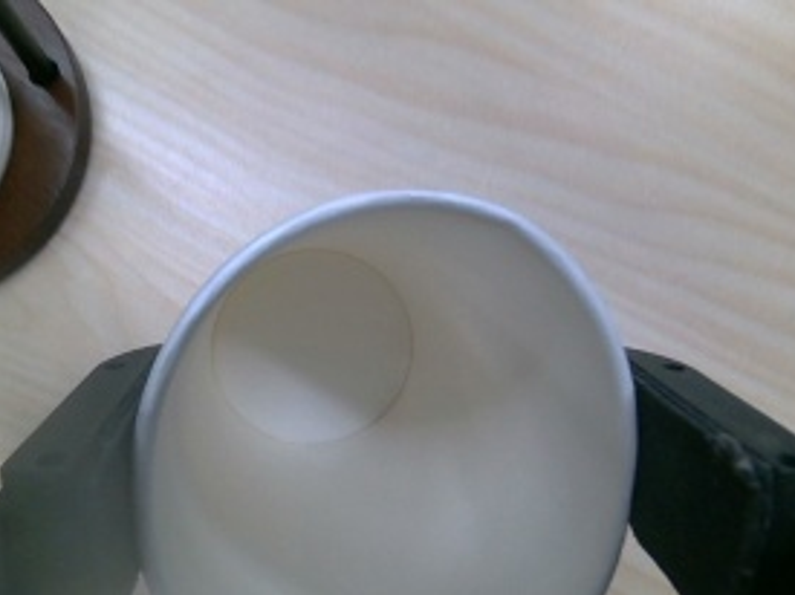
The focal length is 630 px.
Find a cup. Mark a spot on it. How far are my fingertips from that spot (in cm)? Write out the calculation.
Where the fingertips would meet: at (378, 382), depth ≈ 11.2 cm
Cup: at (385, 452), depth ≈ 14.9 cm
Forward = object depth - fingertip depth = 14.9 - 11.2 = 3.7 cm
Right of the fingertips ≈ 0.5 cm
Down from the fingertips ≈ 1.9 cm
Distance = √(forward² + right² + down²) = √(3.7² + 0.5² + 1.9²) = 4.2 cm
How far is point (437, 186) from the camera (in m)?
0.19
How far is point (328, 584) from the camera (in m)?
0.10
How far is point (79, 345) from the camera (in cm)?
17.8
